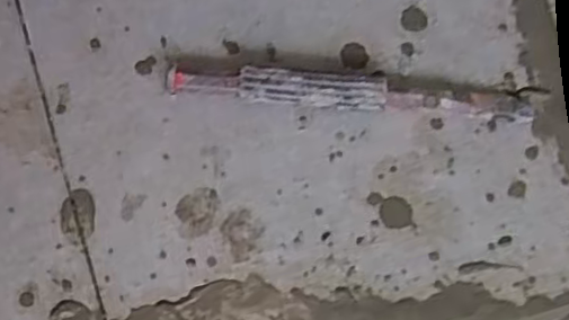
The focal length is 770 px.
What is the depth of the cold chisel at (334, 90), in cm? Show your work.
Opposite edges: (166, 78), (534, 104)
Actual size ≈ 21.4 cm
Size in the image = √((534 − 166)² + (104 − 78)²) = 369 px
Depth = focal length × actual size / size in the image = 770 × 21.4 / 369 = 44.7 cm
